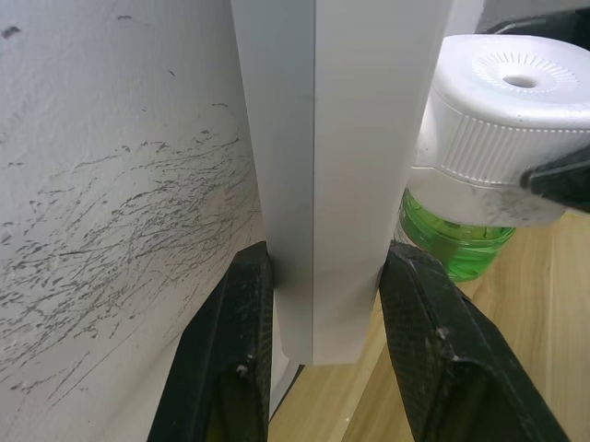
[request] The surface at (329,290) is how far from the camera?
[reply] That's 8.9 cm.
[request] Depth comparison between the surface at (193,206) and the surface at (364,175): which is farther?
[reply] The farther one is the surface at (193,206).
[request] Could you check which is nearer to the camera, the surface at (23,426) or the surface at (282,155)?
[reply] The surface at (282,155) is nearer the lens.
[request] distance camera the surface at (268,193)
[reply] The surface at (268,193) sits about 7.2 cm away.
